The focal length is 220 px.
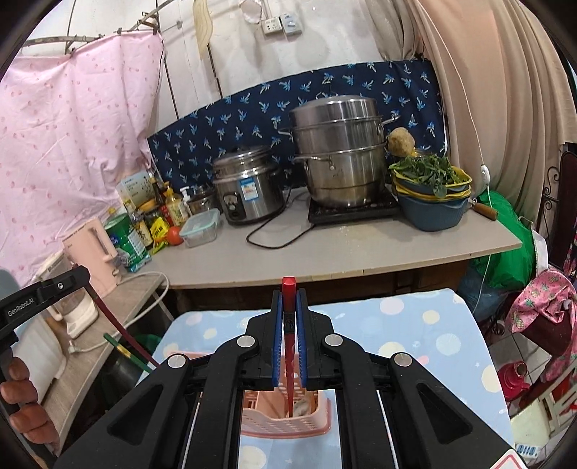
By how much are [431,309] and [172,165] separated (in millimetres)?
1262

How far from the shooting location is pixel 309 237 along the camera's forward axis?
2.089 ft

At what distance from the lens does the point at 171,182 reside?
3.534 ft

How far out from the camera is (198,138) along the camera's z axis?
0.938 meters

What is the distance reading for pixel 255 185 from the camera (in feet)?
2.425

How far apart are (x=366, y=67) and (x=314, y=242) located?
768 millimetres

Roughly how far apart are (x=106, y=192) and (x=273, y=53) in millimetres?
1016

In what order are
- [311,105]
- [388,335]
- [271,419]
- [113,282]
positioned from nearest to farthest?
[271,419]
[388,335]
[311,105]
[113,282]

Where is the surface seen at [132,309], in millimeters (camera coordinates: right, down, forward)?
(-411, 176, 459)

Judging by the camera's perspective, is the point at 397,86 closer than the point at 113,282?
No

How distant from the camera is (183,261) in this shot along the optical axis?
0.693 meters

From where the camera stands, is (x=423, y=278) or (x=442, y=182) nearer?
(x=442, y=182)

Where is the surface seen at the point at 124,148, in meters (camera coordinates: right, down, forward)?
(-0.810, -0.460, 0.795)

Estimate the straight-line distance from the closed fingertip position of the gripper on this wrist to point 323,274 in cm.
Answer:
36.7

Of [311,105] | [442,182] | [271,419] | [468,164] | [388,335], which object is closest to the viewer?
[271,419]

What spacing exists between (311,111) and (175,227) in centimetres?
66.5

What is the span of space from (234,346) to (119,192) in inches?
45.73

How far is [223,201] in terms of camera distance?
768mm

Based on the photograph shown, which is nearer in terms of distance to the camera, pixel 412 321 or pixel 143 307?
pixel 412 321

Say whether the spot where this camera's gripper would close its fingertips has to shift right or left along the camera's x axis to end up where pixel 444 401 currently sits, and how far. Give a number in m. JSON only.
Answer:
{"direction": "right", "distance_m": 0.043}

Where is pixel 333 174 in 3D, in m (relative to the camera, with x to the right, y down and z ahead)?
(0.119, -0.186, 0.586)

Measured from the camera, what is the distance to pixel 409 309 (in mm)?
372

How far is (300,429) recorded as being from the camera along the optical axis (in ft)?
0.680

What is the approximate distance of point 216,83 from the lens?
87.3 cm

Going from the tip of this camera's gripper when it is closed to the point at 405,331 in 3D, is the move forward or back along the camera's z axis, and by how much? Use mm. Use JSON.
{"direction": "forward", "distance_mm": 205}

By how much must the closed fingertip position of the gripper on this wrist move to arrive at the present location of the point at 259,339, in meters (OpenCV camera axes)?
(-0.013, 0.001, -0.050)

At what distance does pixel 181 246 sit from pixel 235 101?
662mm
